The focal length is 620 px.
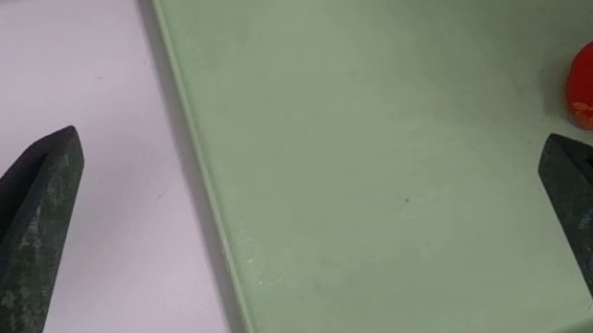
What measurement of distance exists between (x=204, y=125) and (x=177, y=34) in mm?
45

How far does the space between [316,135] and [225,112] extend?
1.70 inches

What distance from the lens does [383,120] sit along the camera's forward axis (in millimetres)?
294

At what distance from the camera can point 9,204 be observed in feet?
0.308

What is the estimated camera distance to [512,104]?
305 millimetres

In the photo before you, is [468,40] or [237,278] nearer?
[237,278]

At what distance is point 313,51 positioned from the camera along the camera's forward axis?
0.293 metres

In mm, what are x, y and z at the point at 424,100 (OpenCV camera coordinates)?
(60, -31, 298)

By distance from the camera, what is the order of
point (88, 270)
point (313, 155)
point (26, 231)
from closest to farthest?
point (26, 231)
point (88, 270)
point (313, 155)

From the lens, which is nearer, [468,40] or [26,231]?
[26,231]

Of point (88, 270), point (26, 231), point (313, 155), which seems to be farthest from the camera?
point (313, 155)

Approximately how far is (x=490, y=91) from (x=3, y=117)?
22.7 cm

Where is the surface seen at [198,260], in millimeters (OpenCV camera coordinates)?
(-44, 42, 272)

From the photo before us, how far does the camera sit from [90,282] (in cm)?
26.4

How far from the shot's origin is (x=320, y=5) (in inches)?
11.67

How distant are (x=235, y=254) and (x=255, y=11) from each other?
0.373ft

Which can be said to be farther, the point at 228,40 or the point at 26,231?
the point at 228,40

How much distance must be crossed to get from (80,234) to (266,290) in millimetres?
86

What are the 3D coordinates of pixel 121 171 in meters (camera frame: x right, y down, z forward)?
(-0.079, 0.002, 0.272)

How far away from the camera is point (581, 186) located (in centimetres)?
10.9

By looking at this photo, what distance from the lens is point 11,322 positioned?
83 mm

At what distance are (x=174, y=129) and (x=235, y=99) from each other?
3.1 cm

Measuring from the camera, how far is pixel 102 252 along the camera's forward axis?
267mm
